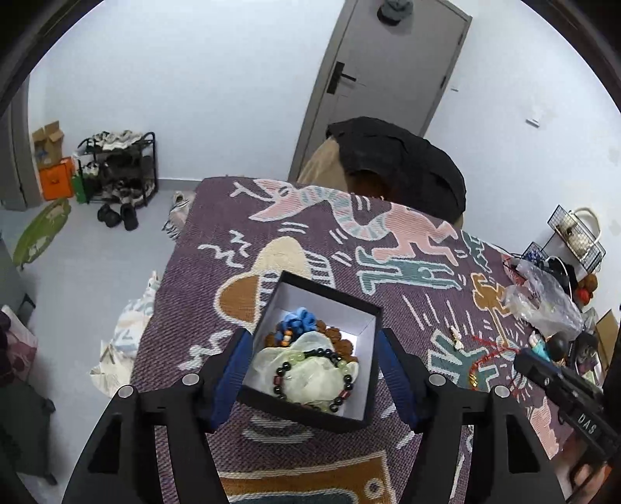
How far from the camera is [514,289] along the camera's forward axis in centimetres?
40.9

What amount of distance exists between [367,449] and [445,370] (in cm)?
15.3

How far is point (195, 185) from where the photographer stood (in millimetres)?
1570

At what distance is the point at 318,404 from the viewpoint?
0.173 metres

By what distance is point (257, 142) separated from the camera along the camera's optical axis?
143.3cm

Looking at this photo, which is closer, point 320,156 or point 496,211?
point 320,156

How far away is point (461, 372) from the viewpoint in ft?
0.855

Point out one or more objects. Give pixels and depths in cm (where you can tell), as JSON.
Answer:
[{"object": "small doll", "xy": [552, 345]}, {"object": "red cord", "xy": [490, 355]}, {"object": "crumpled plastic bag", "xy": [543, 305]}, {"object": "shoe rack", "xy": [117, 171]}, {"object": "black jacket", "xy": [399, 163], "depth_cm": 60.3}, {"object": "open black box", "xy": [362, 310], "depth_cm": 23.0}]

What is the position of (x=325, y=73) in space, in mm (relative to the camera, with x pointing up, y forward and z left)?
(1224, 1120, -82)

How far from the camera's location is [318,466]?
0.154m

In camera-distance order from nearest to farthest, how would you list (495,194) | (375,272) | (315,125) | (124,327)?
1. (375,272)
2. (124,327)
3. (495,194)
4. (315,125)

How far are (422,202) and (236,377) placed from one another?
0.688m

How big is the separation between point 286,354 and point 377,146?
0.591 metres

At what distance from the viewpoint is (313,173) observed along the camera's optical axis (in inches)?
24.88

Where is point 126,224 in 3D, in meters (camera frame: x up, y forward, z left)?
(0.289, 1.160, 1.183)

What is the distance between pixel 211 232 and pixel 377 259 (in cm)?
25.6

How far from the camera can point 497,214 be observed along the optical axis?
923 mm

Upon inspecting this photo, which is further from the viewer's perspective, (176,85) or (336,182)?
(176,85)
